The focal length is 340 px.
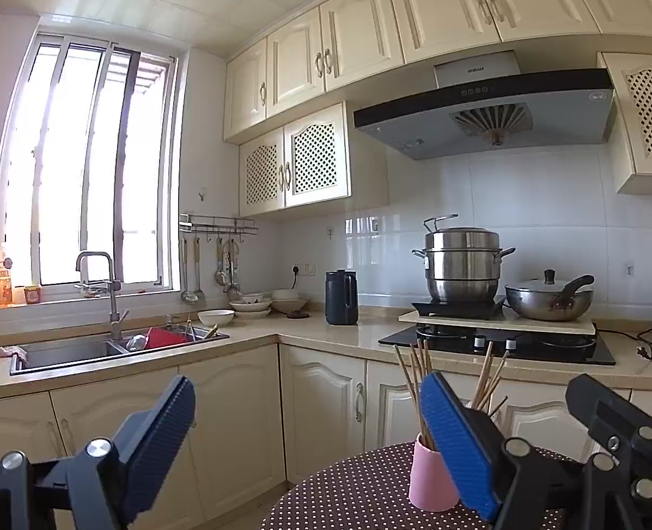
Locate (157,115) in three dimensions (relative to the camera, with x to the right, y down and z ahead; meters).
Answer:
(-0.912, -0.845, 1.551)

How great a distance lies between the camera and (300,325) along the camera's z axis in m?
1.465

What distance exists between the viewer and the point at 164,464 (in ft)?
0.268

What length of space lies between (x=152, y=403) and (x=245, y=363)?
1.263 feet

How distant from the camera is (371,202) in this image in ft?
5.070

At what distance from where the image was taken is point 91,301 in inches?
46.23

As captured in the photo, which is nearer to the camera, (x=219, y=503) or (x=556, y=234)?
(x=219, y=503)

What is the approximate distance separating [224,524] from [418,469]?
43.27 inches

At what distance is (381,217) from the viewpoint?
166.3cm

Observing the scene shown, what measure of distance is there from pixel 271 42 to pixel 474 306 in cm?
161.4

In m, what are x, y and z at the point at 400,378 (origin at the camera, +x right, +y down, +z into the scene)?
(0.227, 0.337, 0.953)

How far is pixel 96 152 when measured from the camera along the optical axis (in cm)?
129.1

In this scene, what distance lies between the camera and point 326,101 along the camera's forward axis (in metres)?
1.373

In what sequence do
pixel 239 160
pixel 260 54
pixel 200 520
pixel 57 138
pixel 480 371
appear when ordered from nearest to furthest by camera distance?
pixel 480 371 → pixel 200 520 → pixel 57 138 → pixel 260 54 → pixel 239 160

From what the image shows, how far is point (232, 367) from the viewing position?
3.633ft

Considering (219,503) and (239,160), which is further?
(239,160)

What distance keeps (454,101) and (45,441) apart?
154.0 cm

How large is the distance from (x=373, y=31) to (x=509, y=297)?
1131 millimetres

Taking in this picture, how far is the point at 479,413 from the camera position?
0.090 m

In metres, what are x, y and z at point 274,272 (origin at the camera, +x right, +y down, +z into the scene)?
(-0.313, 0.045, 2.022)

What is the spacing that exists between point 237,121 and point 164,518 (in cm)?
189.1

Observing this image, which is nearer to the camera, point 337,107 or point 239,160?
point 337,107

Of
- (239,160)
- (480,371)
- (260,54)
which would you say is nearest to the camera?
(480,371)
